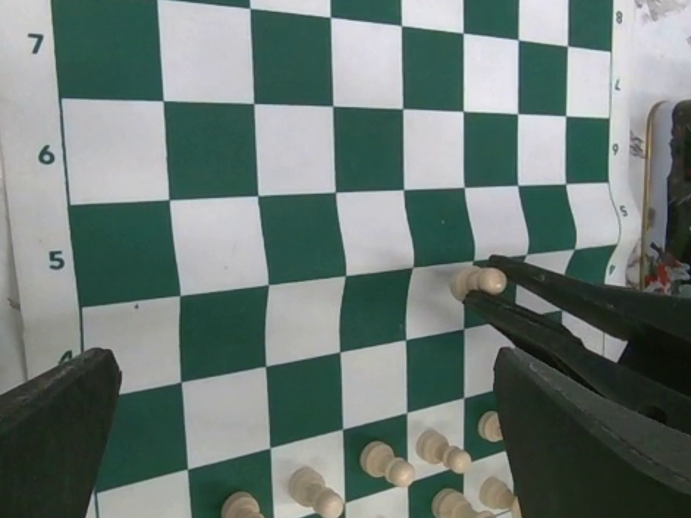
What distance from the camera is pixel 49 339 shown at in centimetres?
22.3

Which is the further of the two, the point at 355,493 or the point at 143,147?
the point at 355,493

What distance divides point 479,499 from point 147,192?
9.40 inches

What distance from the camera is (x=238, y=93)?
25.5cm

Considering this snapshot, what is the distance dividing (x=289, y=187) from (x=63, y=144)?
0.090 metres

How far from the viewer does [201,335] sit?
0.253m

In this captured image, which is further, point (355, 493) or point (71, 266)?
point (355, 493)

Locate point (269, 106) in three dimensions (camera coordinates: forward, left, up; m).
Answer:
(0.262, 0.031, 0.062)

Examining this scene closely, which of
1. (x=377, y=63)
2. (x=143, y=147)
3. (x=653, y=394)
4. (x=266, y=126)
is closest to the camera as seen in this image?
(x=653, y=394)

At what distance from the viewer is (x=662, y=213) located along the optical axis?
38.9 cm

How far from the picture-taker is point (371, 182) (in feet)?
0.954

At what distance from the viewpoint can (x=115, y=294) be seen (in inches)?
9.17

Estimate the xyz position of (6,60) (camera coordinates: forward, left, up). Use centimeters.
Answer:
(21.2, 11.4, 6.6)

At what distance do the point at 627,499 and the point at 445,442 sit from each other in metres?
0.238

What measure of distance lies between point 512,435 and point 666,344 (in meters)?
0.129

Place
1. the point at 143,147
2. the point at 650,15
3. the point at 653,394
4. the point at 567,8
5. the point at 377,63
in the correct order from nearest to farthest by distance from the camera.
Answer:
the point at 653,394 → the point at 143,147 → the point at 377,63 → the point at 567,8 → the point at 650,15

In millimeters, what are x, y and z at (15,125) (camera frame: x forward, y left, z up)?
(215, 112, 45)

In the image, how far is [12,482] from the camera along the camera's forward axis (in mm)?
98

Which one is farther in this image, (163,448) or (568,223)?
(568,223)

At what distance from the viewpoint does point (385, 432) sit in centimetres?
30.6

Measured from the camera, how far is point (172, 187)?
0.244 metres

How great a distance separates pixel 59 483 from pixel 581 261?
12.47 inches

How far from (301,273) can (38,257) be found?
0.103m
